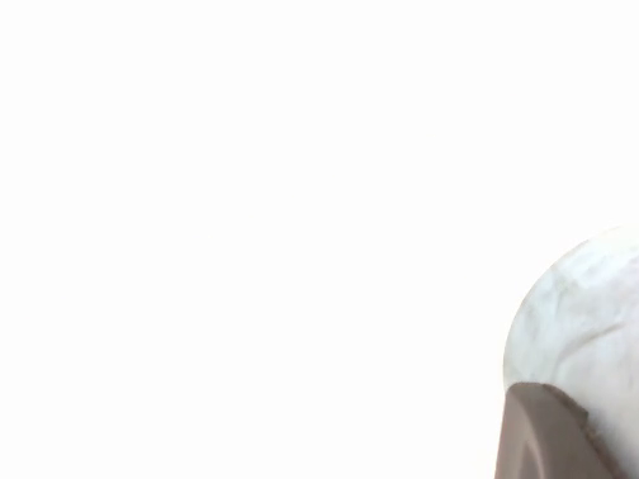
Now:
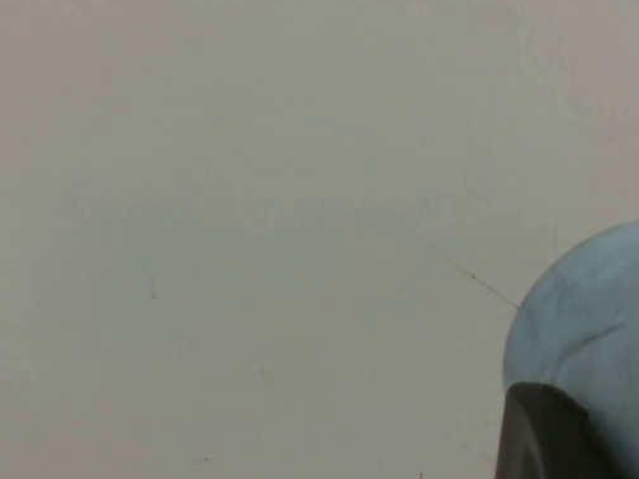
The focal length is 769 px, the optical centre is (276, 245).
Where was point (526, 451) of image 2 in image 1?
on the gripper
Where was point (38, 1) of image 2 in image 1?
out of view
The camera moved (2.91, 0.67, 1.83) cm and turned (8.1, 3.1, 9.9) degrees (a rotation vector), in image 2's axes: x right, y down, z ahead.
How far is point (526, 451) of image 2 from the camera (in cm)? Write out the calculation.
Match in image 1: it moves with the camera, so can't triangulate
Depth ≈ 10.3 cm
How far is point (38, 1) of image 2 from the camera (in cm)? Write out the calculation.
Match in image 1: out of view, so can't triangulate
Depth ≈ 38.3 cm
